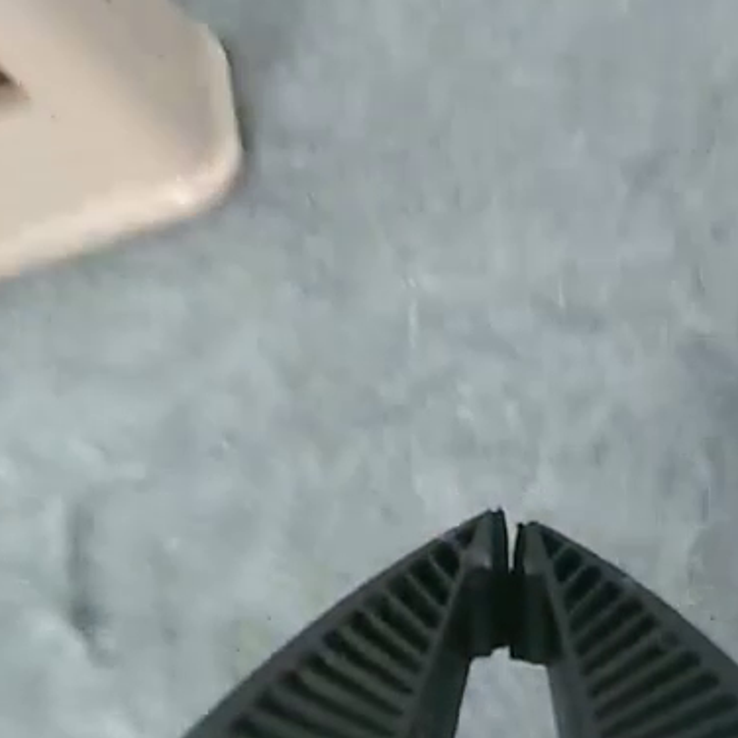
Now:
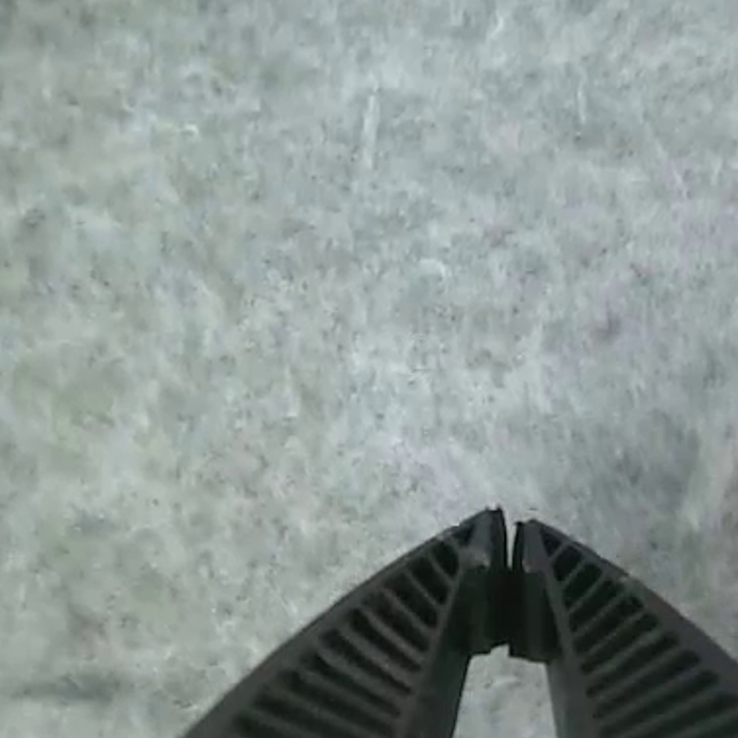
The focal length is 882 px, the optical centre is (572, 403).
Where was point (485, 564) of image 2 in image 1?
on the gripper
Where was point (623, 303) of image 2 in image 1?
[609, 440]
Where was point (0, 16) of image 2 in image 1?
[137, 262]
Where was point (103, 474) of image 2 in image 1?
[255, 594]
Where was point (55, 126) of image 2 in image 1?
[190, 343]
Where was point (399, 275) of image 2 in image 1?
[450, 433]
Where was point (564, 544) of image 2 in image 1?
on the gripper
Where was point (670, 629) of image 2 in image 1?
on the gripper
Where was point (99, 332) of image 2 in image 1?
[240, 492]
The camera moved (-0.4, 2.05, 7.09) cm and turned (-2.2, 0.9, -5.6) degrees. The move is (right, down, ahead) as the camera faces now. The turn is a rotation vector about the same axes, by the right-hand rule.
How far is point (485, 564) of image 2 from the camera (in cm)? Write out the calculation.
Same point in image 1: it moves with the camera, so can't triangulate
Depth by eye: about 12.0 cm
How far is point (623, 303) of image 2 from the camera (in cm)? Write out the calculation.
Same point in image 1: (609, 440)
Lens distortion: small
Without the rotation = (609, 440) rotated by (2.2, -0.9, 5.6) degrees = (593, 409)
Parallax in y = 409 - 303 = 106 px
Pixels from centre = 409 - 403 = 6 px
Depth = (focal length * move down - pixels from centre * move ahead) / parallax = (882 * 2.05 - 6 * 7.09) / 106 = (1808.1 - 42.54) / 106 = 1765.56 / 106 = 16.7 cm
